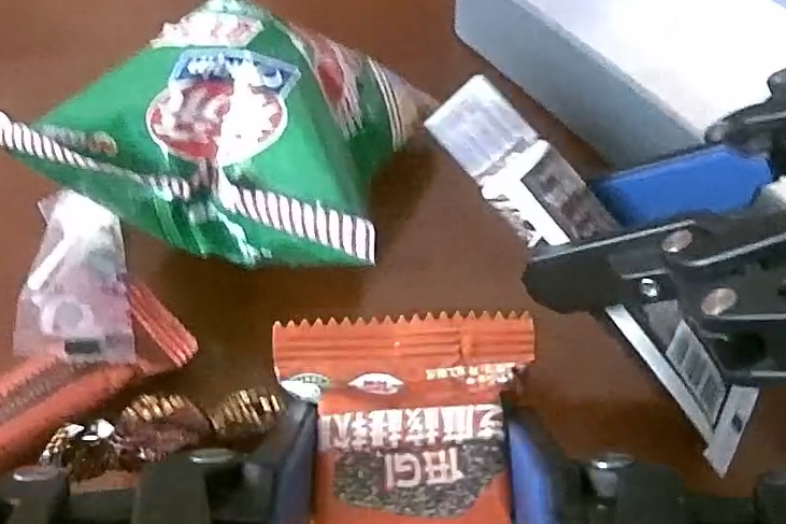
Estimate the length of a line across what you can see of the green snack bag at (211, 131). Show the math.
Real size ≈ 7.6 cm
Edge pixels: (161, 238), (268, 13)
Size in the image = √((268 - 161)² + (238 - 13)²) = 249 px
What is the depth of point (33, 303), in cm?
21.4
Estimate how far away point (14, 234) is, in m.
0.26
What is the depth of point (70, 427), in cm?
20.2
